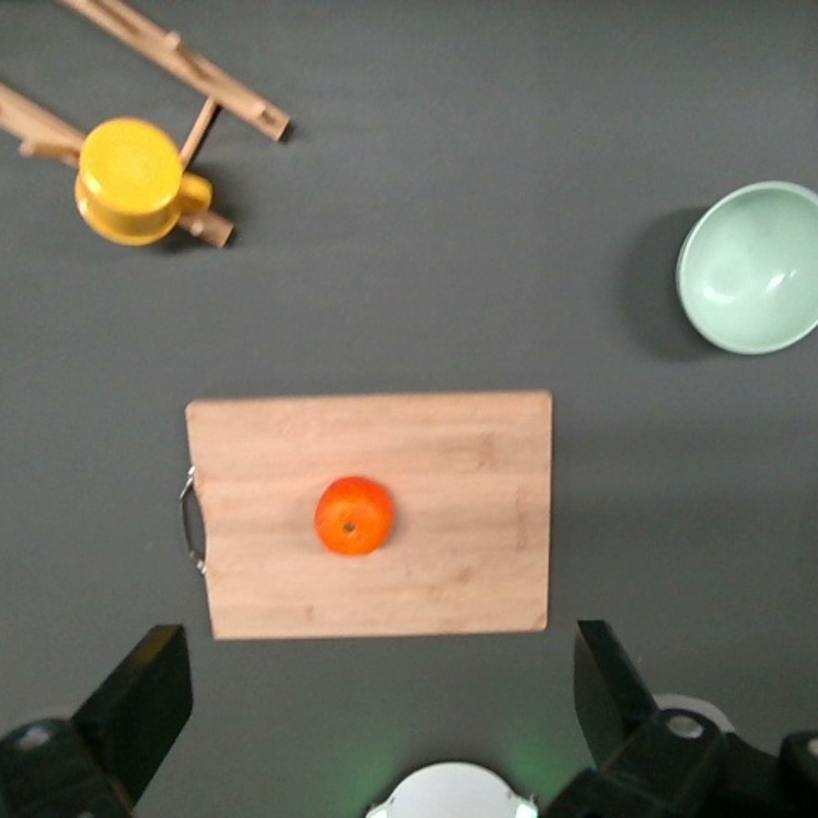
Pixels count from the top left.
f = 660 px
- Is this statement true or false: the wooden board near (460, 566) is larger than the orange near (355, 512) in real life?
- True.
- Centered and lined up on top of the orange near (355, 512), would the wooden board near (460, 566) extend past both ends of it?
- Yes.
